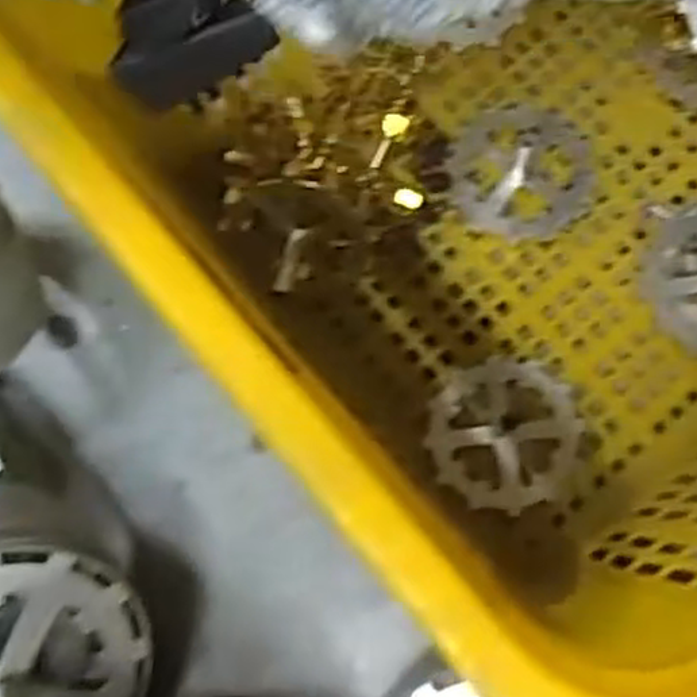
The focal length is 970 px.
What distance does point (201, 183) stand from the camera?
0.832m

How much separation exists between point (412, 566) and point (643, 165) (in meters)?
0.564

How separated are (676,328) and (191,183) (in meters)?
0.421

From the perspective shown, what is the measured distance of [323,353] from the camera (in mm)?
794

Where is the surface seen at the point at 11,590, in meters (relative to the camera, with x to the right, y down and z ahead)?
(-0.143, 0.102, 0.421)

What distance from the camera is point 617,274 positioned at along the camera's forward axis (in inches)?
32.32

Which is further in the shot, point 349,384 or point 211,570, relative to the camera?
point 349,384

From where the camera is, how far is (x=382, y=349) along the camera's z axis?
2.675ft

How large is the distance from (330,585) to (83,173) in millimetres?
252

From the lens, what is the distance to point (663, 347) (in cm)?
80.7

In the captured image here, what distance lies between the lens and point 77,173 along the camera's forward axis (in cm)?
43.6

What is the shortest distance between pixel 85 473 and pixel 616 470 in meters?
0.433

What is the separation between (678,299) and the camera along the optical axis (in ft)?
2.621

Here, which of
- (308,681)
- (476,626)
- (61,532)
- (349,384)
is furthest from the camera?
(349,384)

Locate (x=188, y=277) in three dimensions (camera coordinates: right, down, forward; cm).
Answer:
(-6.9, -3.1, 42.1)

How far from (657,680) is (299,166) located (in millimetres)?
467

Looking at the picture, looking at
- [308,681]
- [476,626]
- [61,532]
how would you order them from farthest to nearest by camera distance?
[308,681] → [61,532] → [476,626]

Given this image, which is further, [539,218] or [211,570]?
[539,218]

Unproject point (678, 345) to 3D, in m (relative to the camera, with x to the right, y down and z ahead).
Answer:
(0.274, -0.003, 0.805)

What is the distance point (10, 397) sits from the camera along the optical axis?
22.21 inches

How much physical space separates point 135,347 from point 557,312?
39.0 centimetres

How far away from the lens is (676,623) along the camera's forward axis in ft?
1.499

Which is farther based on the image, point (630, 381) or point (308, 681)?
point (630, 381)
